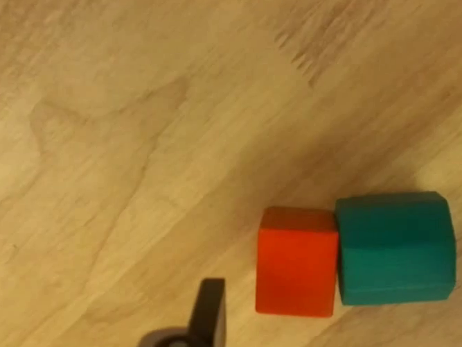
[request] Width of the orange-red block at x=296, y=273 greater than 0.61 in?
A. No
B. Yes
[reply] B
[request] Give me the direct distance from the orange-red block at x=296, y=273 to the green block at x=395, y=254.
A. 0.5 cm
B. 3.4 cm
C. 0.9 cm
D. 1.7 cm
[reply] B
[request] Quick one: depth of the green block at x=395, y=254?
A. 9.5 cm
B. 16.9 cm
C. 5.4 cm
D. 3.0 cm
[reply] B
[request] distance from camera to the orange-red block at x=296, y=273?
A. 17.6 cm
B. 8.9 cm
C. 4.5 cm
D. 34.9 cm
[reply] A
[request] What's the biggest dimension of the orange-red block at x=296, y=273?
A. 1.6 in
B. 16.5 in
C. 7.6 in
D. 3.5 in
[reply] A
